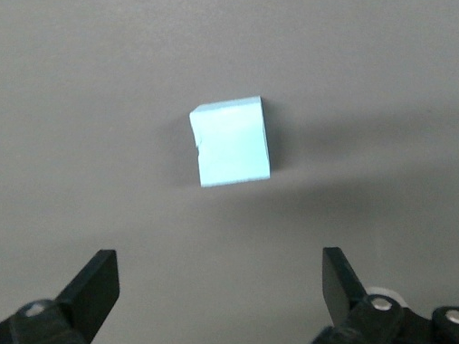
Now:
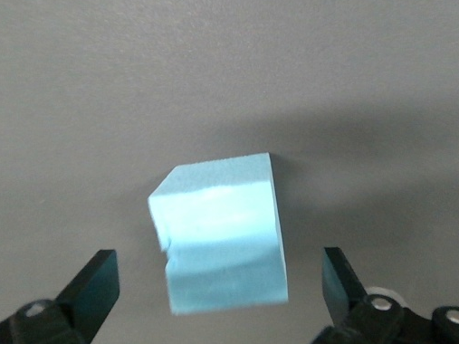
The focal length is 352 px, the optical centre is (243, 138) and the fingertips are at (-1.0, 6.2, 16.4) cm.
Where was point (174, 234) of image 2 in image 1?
[204, 136]
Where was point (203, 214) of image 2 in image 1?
[220, 123]
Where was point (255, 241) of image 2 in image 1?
[251, 140]
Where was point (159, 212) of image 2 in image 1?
[195, 121]
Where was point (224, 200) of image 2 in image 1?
[233, 115]
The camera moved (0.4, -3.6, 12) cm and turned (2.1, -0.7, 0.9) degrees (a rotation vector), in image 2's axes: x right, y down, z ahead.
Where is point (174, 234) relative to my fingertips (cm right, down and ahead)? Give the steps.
Match in image 1: (204, 136)
Lens distortion: small
Without the rotation = (204, 136) rotated by (-2.1, 0.7, -0.9) degrees = (208, 149)
Shift in y = 149 - 234 = -85 px
Pixels from centre = 149 - 138 = 11 px
Depth = (focal length * move down - pixels from centre * move ahead) / shift = (352 * (-3.6) - 11 * 12) / (-85) = (-1267.2 - 132) / (-85) = -1399.2 / (-85) = 16.5 cm
Right of the camera = (x - centre x) * depth / focal length = (174 - 243) * 16.5 / 352 = -3.2 cm
Down from the camera = (y - centre y) * depth / focal length = (234 - 138) * 16.5 / 352 = 4.5 cm
From the fingertips = (right, down, depth) - fingertips = (-3.2, 4.5, 16.5) - (-1.0, 6.2, 16.4) = (-2.2, -1.7, 0.1) cm
Between the fingers? maybe
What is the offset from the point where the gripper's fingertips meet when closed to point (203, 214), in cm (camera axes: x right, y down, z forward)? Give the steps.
Match in image 1: (220, 123)
Lens distortion: small
Without the rotation = (220, 123) rotated by (-2.1, 0.7, -0.9) degrees = (224, 136)
Shift in y = 136 - 214 = -78 px
Pixels from centre = 136 - 138 = -2 px
Depth = (focal length * move down - pixels from centre * move ahead) / shift = (352 * (-3.6) - (-2) * 12) / (-78) = (-1267.2 - (-24)) / (-78) = -1243.2 / (-78) = 15.9 cm
Right of the camera = (x - centre x) * depth / focal length = (203 - 243) * 15.9 / 352 = -1.8 cm
Down from the camera = (y - centre y) * depth / focal length = (214 - 138) * 15.9 / 352 = 3.4 cm
From the fingertips = (right, down, depth) - fingertips = (-1.8, 3.4, 15.9) - (-1.0, 6.2, 16.4) = (-0.8, -2.8, -0.5) cm
Between the fingers? no
